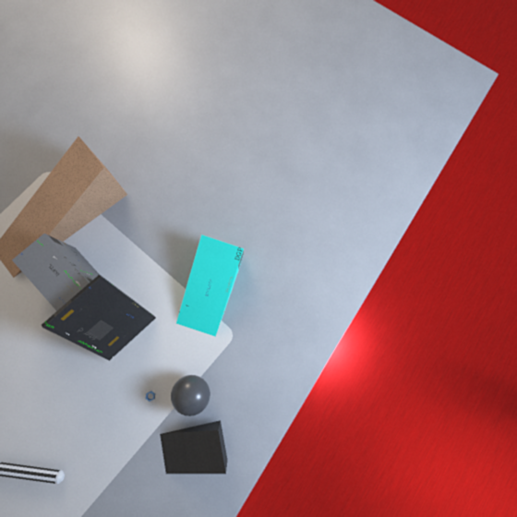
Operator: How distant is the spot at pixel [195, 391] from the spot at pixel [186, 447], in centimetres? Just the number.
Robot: 7
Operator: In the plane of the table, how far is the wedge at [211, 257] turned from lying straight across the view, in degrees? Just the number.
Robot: 72
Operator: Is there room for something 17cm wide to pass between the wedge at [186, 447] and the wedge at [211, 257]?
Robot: nope
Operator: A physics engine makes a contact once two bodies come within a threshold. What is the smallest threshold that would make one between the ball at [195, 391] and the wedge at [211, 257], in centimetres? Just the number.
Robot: 5
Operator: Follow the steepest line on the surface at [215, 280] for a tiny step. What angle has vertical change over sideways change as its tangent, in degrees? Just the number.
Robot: 23
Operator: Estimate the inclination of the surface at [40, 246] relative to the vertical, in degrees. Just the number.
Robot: 90
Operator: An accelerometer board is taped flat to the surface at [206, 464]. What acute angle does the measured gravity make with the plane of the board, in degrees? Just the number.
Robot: 59
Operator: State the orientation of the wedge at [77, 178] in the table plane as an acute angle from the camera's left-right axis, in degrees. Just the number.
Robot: 40
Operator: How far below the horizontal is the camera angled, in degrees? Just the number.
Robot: 80
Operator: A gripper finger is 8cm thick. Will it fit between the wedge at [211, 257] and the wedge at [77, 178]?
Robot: yep
